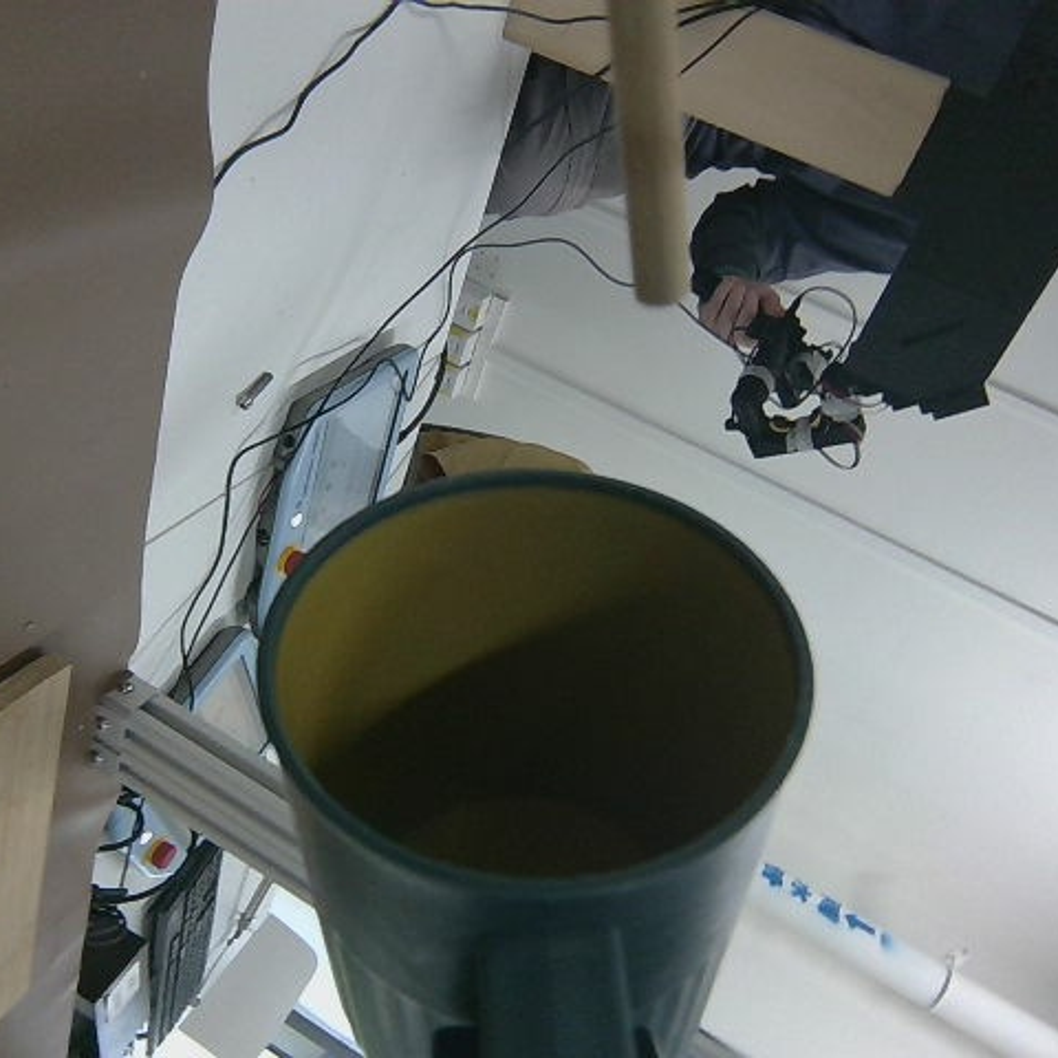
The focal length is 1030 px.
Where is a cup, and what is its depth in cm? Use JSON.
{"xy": [560, 858], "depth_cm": 20.4}
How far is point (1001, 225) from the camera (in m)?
0.881
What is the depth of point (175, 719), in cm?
64.8
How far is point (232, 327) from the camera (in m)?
0.788
